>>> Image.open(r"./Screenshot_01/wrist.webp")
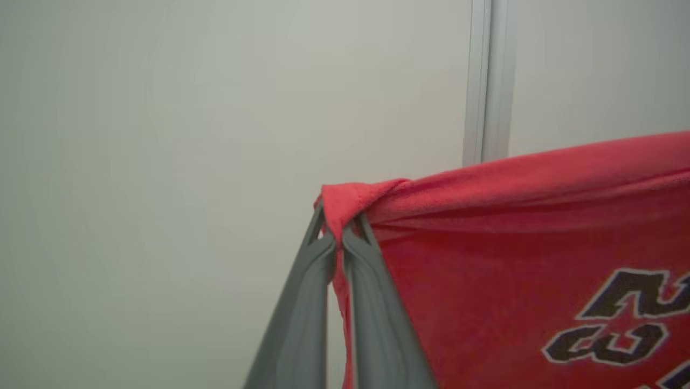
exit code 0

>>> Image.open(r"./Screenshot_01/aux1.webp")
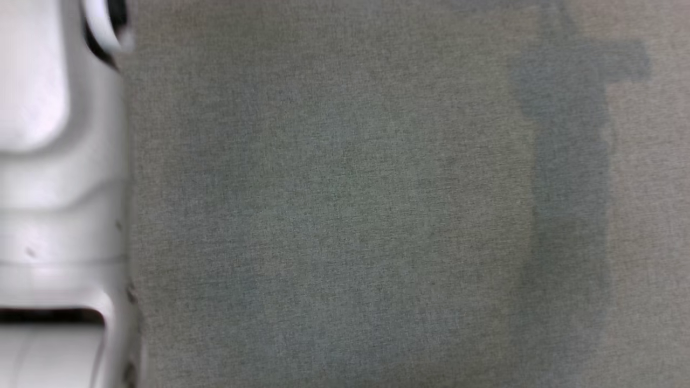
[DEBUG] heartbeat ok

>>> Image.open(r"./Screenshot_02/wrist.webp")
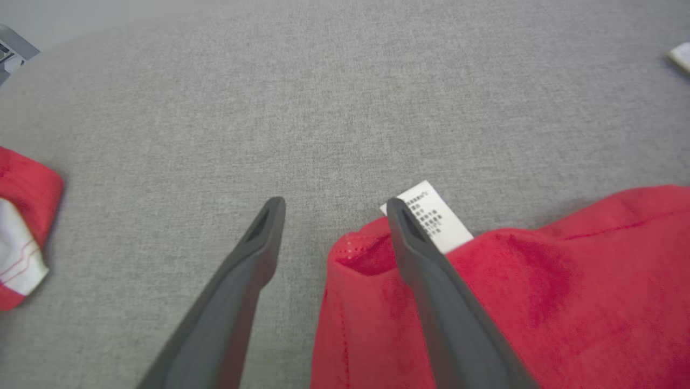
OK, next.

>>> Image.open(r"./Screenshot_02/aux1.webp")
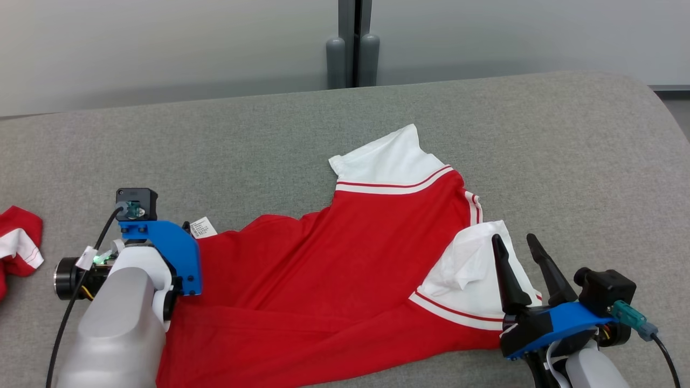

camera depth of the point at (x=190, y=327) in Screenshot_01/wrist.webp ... 0.427 metres
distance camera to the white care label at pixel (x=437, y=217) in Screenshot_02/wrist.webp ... 0.116 metres
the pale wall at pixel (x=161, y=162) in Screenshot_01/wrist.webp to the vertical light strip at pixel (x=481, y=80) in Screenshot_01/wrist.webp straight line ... 0.497 metres
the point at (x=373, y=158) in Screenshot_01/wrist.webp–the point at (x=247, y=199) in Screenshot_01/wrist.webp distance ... 0.202 metres
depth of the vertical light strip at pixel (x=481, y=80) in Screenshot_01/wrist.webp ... 0.390 metres
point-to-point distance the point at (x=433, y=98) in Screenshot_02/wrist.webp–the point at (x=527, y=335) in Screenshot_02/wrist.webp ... 0.122 metres
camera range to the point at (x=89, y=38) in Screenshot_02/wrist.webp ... 0.237 metres
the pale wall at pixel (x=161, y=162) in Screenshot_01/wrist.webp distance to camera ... 0.394 metres
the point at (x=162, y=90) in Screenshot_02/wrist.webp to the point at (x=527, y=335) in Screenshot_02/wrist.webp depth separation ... 0.089 metres
